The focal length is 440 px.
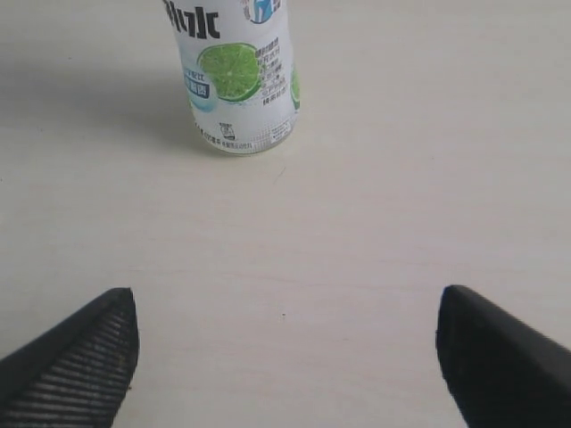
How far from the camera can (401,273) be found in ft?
0.787

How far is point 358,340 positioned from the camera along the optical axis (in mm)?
224

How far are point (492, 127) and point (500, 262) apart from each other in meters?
0.093

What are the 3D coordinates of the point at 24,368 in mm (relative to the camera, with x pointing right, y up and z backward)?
(-42, -28, -72)

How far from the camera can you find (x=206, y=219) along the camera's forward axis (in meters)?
0.264

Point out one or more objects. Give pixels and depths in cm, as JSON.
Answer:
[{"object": "bottle", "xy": [237, 70], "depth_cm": 22.6}]

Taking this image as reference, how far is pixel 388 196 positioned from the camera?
264mm

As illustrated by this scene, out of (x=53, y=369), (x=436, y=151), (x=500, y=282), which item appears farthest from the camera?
(x=436, y=151)

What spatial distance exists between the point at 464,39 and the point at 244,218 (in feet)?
0.698

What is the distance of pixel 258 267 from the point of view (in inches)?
9.70

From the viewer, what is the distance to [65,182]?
28.4 cm

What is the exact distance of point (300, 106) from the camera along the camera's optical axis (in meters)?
0.305

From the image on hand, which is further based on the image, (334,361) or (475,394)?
(334,361)

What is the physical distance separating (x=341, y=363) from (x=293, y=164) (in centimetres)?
12.2

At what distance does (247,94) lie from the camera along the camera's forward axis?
0.788ft

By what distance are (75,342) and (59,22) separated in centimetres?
36.4

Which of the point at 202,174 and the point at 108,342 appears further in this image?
the point at 202,174

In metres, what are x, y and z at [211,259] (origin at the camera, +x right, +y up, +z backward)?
(-0.042, -0.035, -0.251)
